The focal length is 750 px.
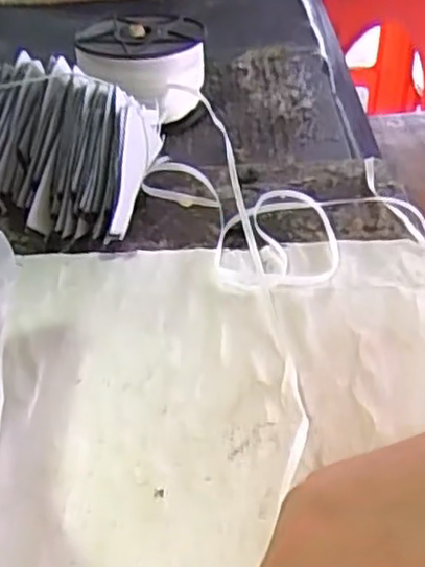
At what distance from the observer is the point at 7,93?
1.435 ft

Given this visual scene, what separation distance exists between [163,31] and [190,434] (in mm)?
334

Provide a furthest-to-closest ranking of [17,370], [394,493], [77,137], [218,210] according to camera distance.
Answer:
[218,210], [77,137], [17,370], [394,493]

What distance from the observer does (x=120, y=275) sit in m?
0.424

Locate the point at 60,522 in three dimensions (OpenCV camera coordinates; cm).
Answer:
(-6.4, 10.0, 30.2)

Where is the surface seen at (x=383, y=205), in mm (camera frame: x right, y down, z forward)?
(103, -47, 465)

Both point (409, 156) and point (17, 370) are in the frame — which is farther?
point (409, 156)

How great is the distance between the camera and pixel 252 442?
33.5 cm

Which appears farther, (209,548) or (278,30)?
(278,30)

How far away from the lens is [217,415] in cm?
34.6

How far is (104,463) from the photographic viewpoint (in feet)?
1.072

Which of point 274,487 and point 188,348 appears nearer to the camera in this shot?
point 274,487

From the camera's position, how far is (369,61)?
6.111 ft

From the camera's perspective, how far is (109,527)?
0.301m

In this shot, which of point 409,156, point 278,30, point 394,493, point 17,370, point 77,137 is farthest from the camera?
point 409,156

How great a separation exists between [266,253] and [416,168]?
0.580m

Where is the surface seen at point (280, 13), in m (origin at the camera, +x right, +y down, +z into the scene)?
(0.065, -0.262, 0.762)

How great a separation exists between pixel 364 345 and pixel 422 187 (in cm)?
59.6

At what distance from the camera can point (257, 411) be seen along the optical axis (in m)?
0.347

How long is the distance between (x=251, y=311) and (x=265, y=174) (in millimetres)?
132

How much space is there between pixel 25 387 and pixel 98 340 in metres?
0.045

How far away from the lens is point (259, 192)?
1.579ft

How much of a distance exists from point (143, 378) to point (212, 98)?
0.315 meters
